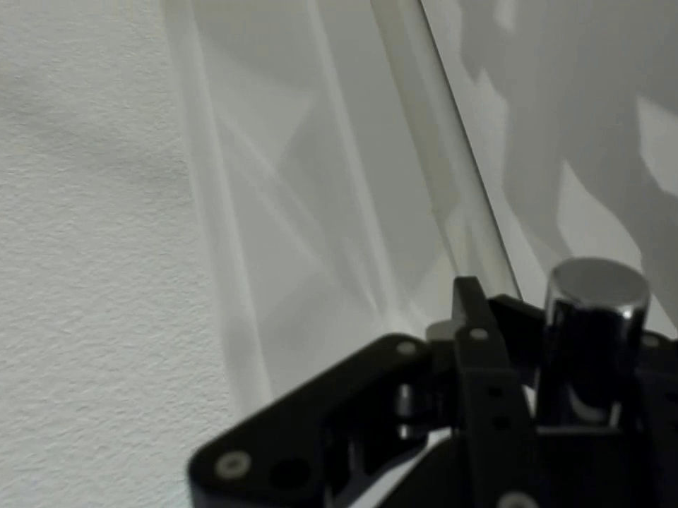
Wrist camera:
Of the pair the spot at (51, 123) and the spot at (4, 486), the one farther out is the spot at (51, 123).
The distance between the camera and the spot at (533, 433) comes out to 8.3cm.
Going straight from the spot at (533, 433) to the spot at (336, 380) covers 4.1cm.
